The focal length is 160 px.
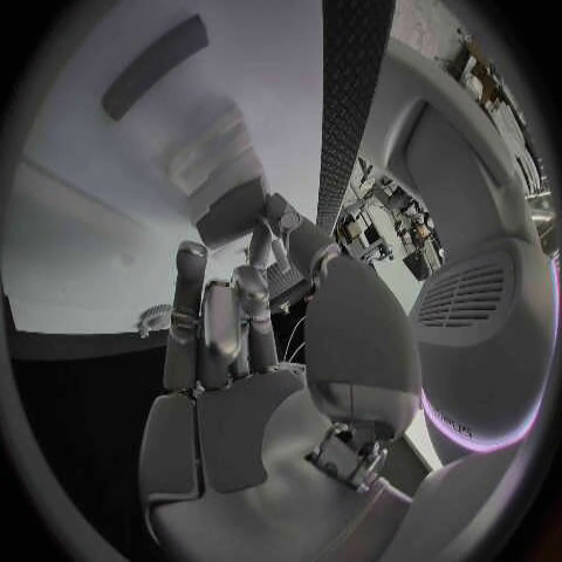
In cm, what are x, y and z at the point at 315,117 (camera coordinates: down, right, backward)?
(-11.2, 3.3, -10.6)

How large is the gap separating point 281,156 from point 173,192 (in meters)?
0.095

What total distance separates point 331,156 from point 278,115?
0.099 metres

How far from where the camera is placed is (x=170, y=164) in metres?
0.080

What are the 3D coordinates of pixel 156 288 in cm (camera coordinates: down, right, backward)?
(0.9, -16.5, -17.8)

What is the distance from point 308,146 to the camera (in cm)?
13.1

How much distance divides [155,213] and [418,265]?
338.1 cm

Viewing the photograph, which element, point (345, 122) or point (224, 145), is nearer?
point (224, 145)

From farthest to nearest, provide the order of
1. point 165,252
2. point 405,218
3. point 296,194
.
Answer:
point 405,218, point 296,194, point 165,252

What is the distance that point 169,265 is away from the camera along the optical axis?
0.160 metres

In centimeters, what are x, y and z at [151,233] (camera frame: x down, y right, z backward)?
(-3.3, -11.2, -11.2)

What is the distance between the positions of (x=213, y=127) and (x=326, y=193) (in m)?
0.194

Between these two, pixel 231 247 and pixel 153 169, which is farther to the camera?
pixel 231 247

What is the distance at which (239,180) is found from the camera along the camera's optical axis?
12.6 centimetres

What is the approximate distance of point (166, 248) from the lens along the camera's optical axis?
0.454 ft

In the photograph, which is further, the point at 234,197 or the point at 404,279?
the point at 404,279

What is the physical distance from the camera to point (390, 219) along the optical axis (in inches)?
100.20

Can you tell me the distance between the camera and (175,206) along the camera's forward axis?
10.8 cm

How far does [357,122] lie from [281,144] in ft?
0.326

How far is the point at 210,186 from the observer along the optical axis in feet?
0.374

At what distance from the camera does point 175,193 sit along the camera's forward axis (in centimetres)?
9.9

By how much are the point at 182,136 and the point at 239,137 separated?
0.132 ft

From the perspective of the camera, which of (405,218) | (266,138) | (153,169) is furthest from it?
(405,218)
